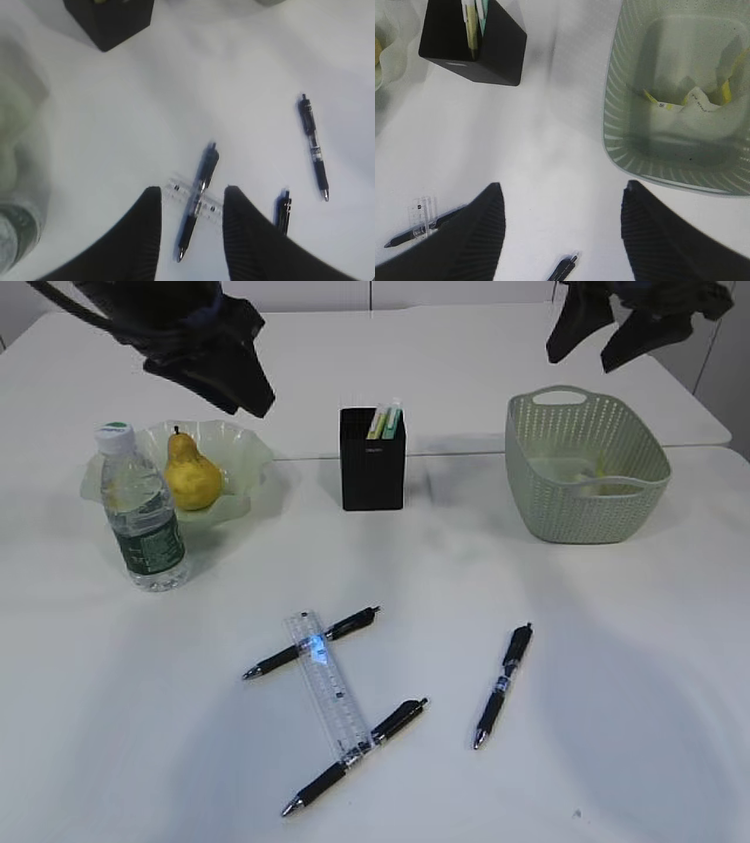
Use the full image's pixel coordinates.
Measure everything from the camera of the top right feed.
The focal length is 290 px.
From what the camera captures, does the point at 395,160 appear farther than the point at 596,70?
Yes

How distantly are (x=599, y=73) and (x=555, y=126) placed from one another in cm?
8.6

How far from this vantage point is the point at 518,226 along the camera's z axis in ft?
1.195

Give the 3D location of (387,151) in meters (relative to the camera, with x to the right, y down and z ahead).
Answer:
(-0.261, 0.033, 0.430)

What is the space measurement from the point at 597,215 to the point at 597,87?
0.505 ft

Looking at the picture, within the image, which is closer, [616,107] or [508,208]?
[616,107]

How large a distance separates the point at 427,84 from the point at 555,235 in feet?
0.920

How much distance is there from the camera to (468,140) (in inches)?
15.62

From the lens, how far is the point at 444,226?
85 millimetres

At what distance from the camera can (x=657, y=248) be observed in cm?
8.2

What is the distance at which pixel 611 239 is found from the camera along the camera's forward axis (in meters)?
0.333

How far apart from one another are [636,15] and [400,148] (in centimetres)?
36.9

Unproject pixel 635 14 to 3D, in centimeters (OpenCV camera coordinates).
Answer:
(7.6, -12.1, 30.6)

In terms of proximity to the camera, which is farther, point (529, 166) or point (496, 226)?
point (529, 166)

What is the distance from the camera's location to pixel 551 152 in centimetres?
36.3

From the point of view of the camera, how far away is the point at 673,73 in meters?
0.329

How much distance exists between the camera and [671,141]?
32.4cm
